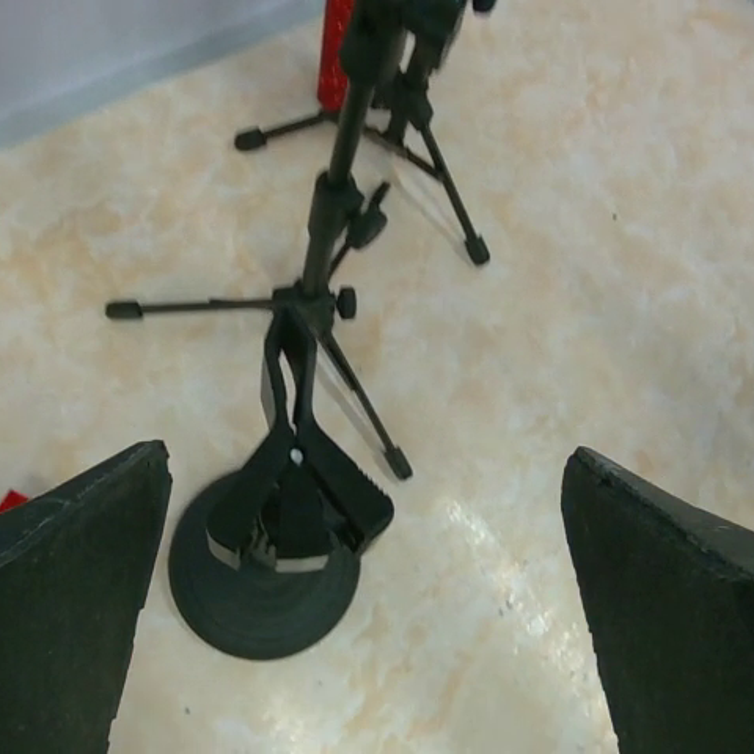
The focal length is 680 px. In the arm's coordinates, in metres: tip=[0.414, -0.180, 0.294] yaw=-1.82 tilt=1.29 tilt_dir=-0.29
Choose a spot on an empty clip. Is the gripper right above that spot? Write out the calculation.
Empty clip: pixel (310, 489)
Going straight down, the gripper lands at: (336, 509)
Error right in the image ≈ -0.007 m
Error up in the image ≈ 0.007 m
Image right, in the arm's axes = (cos(yaw), sin(yaw)) = (cos(-1.82), sin(-1.82)) = (-0.247, -0.969)
Image up, in the arm's axes = (-sin(yaw), cos(yaw)) = (0.969, -0.247)
Move = error right × image right + error up × image up = -0.007 × (-0.247, -0.969) + 0.007 × (0.969, -0.247) = (0.009, 0.005) m
New position = tip + move = (0.414, -0.180) + (0.009, 0.005) = (0.423, -0.175) m
Length of the move = √(0.009² + 0.005²) = 0.010 m
Lined up (within 0.02 m)? 0.010 < 0.02, so yes
